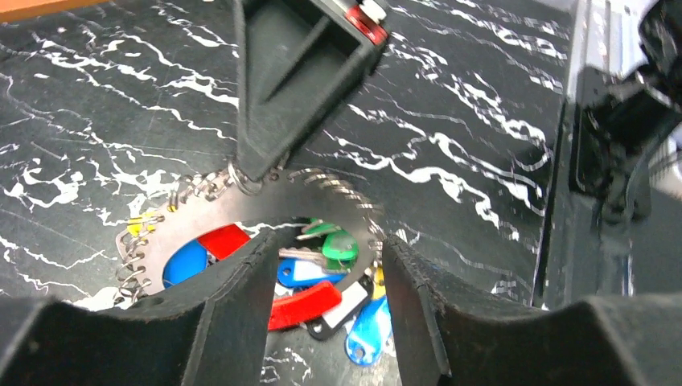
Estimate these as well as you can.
Direction to move the gripper sideways, away from the red segment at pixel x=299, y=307: right.
the on-screen vertical direction for getting the green key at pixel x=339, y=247 to the red segment is down
